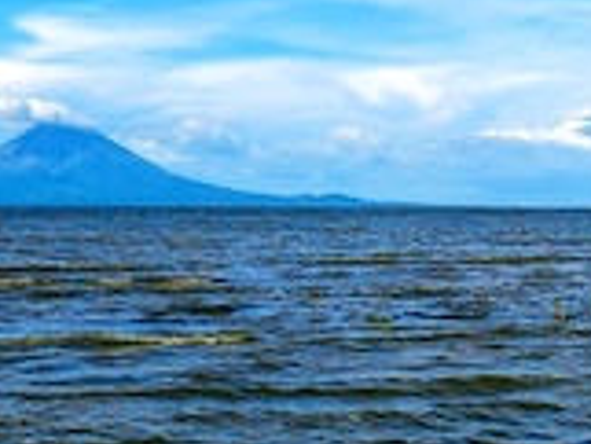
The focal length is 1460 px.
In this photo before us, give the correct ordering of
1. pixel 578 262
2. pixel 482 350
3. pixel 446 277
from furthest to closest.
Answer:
1. pixel 578 262
2. pixel 446 277
3. pixel 482 350

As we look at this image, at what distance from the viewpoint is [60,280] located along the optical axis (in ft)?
200

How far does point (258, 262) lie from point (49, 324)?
37181 millimetres

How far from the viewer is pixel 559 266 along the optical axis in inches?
2888

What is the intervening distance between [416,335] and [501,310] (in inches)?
330

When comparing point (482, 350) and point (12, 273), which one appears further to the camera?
point (12, 273)

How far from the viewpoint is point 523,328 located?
3889 cm

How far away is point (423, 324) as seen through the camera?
4047 cm

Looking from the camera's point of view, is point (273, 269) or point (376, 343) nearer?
point (376, 343)

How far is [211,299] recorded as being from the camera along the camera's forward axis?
50669mm

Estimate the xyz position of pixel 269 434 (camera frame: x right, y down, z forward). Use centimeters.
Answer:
(-37, 326, 2260)

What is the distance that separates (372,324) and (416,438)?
18.1 metres

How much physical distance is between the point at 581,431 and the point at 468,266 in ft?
168

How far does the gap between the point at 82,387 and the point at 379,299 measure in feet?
76.4

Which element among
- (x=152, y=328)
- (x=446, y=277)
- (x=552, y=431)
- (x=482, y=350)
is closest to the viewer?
(x=552, y=431)

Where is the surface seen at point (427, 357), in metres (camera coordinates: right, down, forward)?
(2.95, 3.02, 32.40)

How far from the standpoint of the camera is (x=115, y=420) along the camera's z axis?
24122 mm

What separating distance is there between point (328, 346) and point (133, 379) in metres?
7.01

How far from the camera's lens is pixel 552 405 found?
2523cm

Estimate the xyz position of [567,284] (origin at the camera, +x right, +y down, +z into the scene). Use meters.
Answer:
(10.85, 2.50, 57.69)

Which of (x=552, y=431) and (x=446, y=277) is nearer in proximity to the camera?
(x=552, y=431)

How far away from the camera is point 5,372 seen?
3052cm

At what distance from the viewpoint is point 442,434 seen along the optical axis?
22.7 metres
